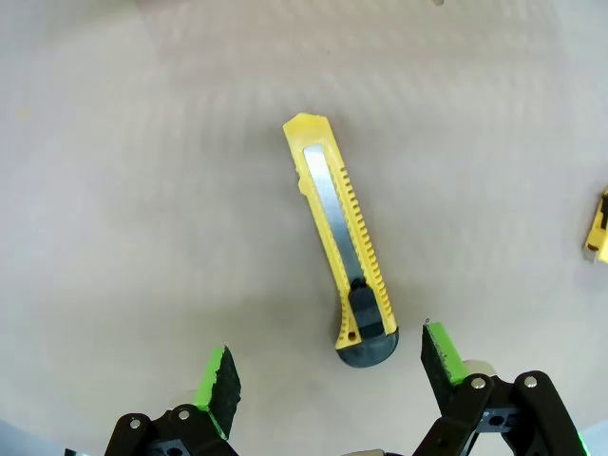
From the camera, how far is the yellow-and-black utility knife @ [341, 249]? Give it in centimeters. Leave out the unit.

18.7

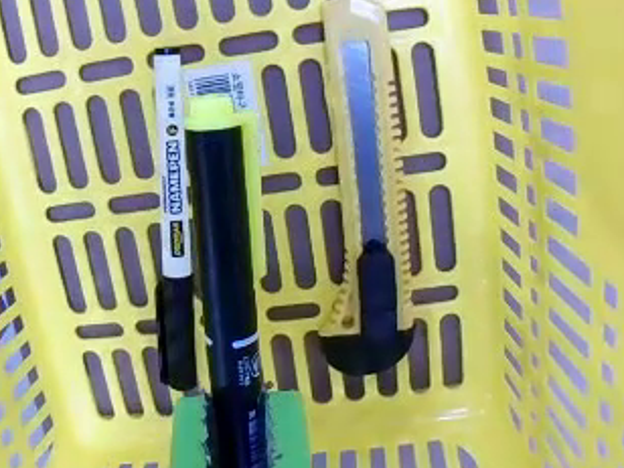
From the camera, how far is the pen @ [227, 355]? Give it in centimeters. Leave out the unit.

12.9

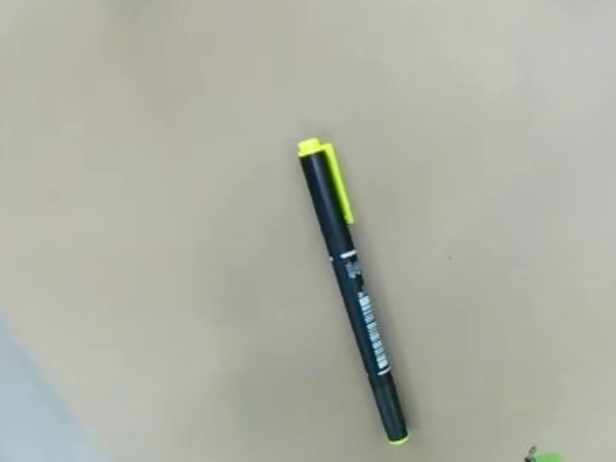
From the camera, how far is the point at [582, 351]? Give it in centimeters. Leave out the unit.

23.2

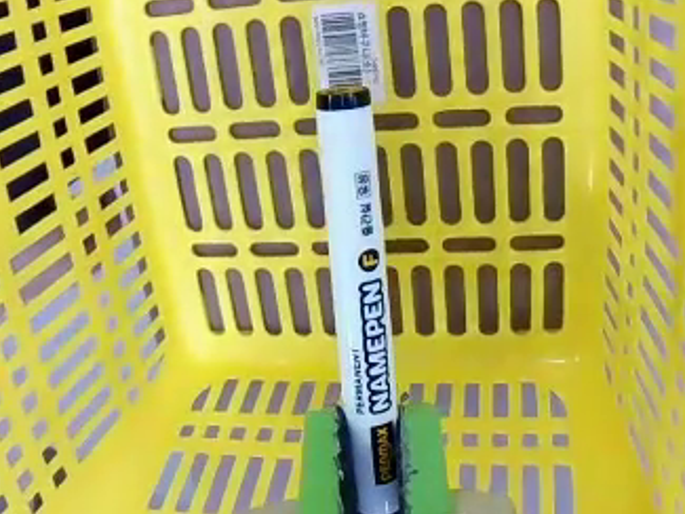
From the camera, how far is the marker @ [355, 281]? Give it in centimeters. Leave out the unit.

13.5

